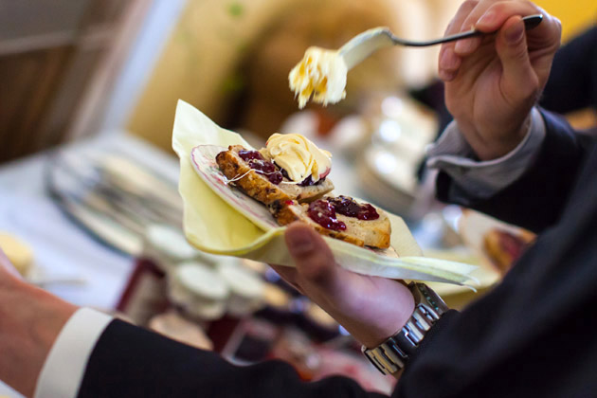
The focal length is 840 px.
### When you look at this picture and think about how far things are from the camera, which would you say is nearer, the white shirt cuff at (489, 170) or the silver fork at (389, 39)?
the silver fork

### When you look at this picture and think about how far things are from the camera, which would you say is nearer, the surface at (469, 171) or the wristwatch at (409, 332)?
the wristwatch at (409, 332)

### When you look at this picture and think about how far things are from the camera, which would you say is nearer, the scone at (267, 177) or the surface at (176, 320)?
the scone at (267, 177)

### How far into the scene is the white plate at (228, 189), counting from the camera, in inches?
21 in

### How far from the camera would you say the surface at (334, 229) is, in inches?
20 in

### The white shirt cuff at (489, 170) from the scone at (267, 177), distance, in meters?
0.21 m

